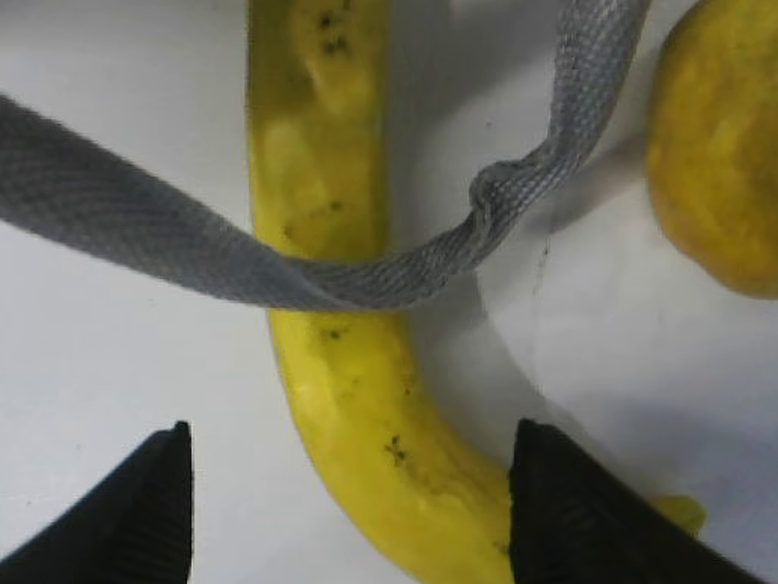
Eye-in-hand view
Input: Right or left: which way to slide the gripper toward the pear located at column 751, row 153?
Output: right
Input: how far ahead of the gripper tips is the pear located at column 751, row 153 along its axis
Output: approx. 44mm
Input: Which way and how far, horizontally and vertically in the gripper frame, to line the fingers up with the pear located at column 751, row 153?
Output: right: 80mm / up: 42mm
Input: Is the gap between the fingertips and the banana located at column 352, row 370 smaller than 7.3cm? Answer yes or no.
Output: yes
